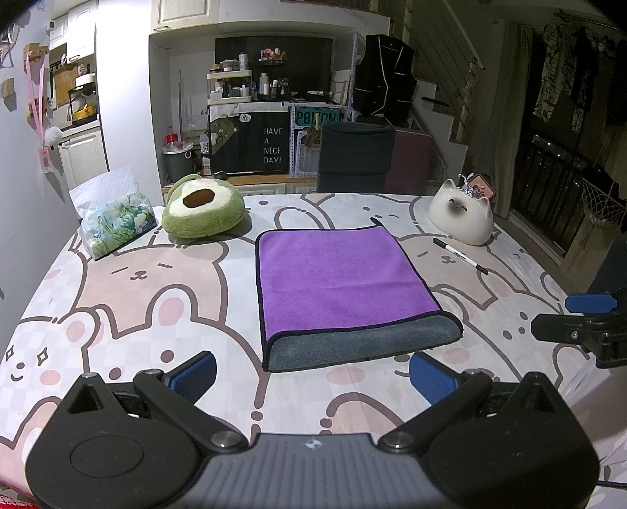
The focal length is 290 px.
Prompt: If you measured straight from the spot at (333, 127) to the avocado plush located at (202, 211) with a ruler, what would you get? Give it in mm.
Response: 935

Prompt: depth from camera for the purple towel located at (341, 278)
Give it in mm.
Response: 499

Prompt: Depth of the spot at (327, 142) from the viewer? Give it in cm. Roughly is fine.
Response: 122

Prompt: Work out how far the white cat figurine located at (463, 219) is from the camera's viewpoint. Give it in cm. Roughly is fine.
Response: 61

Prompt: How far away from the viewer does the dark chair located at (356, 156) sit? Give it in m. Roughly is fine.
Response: 1.30

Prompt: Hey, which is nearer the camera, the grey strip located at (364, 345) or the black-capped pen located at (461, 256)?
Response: grey strip

